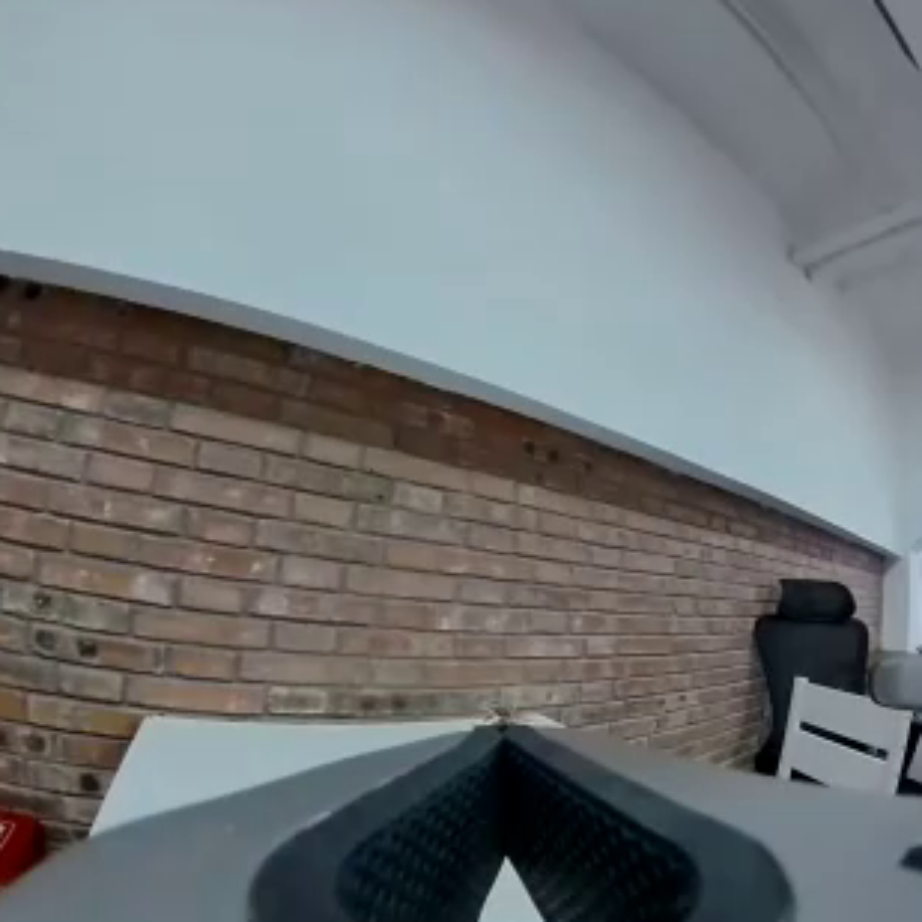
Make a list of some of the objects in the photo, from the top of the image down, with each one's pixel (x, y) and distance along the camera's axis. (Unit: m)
black office chair: [816, 634], 1.430 m
white chair: [833, 738], 0.887 m

